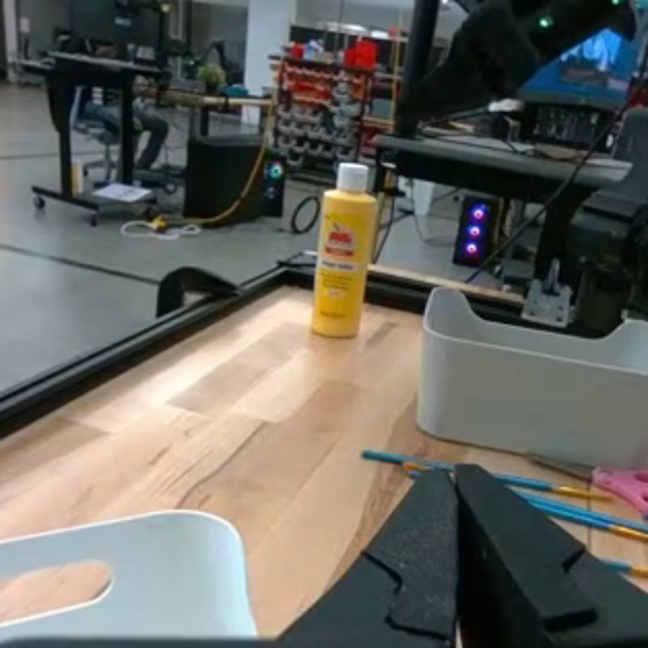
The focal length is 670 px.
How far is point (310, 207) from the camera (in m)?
5.392
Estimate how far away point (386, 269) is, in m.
0.864
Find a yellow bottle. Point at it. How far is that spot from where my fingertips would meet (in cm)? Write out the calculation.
Where the fingertips would meet: at (447, 495), depth ≈ 11.0 cm
Yellow bottle: at (349, 215), depth ≈ 61.4 cm
Forward = object depth − fingertip depth = 61.4 − 11.0 = 50.4 cm
Right of the fingertips ≈ -4.3 cm
Down from the fingertips ≈ -16.9 cm
Distance = √(forward² + right² + down²) = √(50.4² + (-4.3)² + (-16.9)²) = 53.3 cm
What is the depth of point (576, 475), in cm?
47.7
